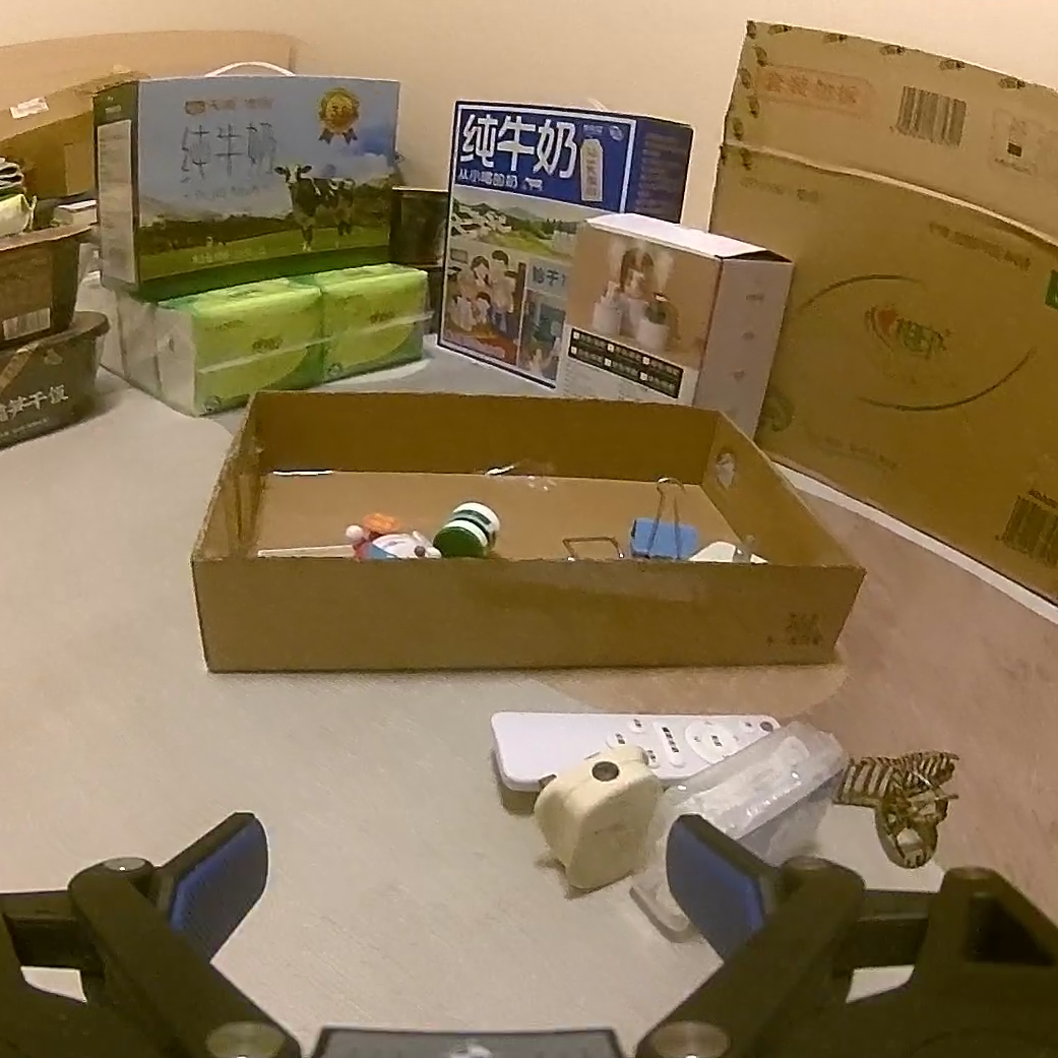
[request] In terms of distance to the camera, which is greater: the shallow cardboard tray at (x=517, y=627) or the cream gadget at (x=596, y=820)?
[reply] shallow cardboard tray
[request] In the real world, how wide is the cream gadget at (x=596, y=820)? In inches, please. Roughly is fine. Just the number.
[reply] 2
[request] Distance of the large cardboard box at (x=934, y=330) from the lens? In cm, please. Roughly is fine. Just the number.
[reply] 46
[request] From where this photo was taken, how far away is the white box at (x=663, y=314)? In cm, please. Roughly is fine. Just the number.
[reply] 50
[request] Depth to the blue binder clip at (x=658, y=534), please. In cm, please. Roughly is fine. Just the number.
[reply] 45
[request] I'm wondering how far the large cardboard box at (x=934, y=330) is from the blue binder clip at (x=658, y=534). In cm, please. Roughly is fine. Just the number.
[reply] 29
